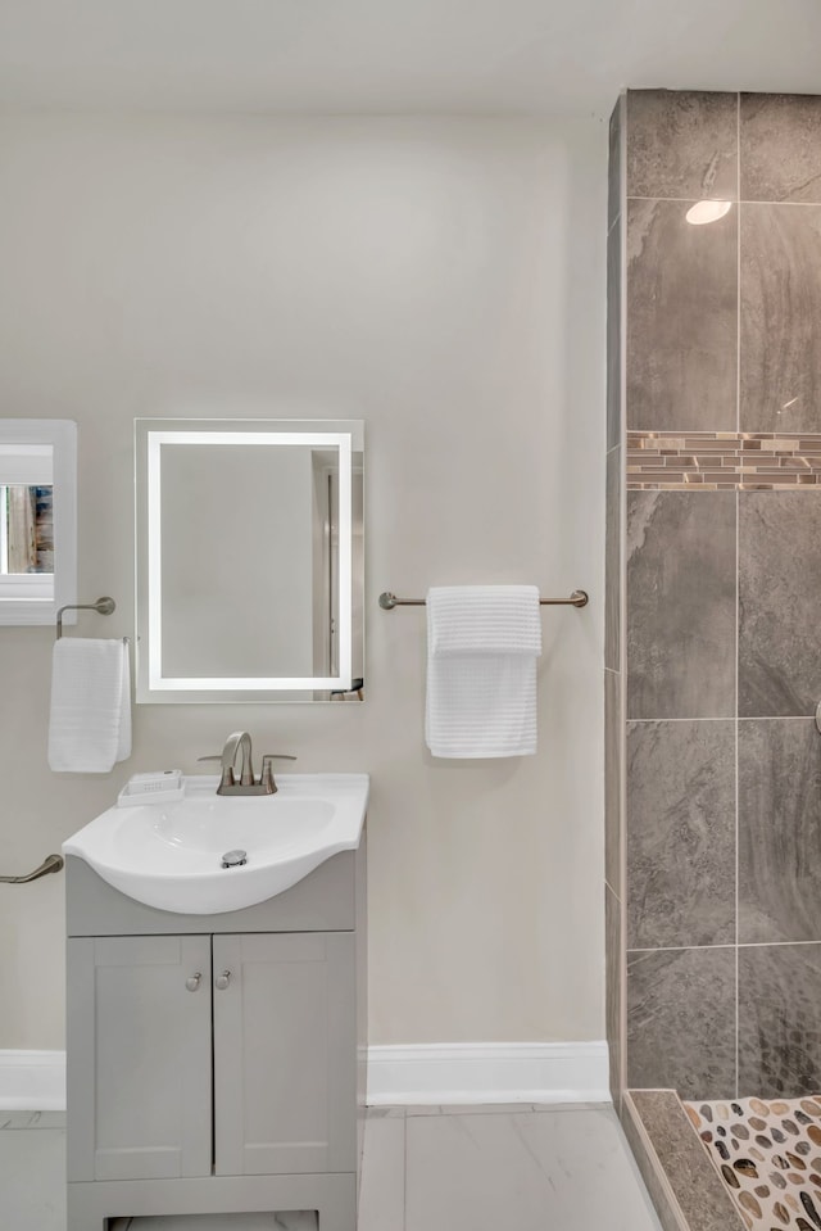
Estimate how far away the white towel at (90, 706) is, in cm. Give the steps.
Edges: (94, 639), (88, 774)
Actual size: about 32.9 cm
Apparent size = sqrt((94 - 88)^2 + (774 - 639)^2) = 135 px
Focal length: about 690 px
Depth = focal length * actual size / apparent size = 690 * 32.9 / 135 = 168.2 cm
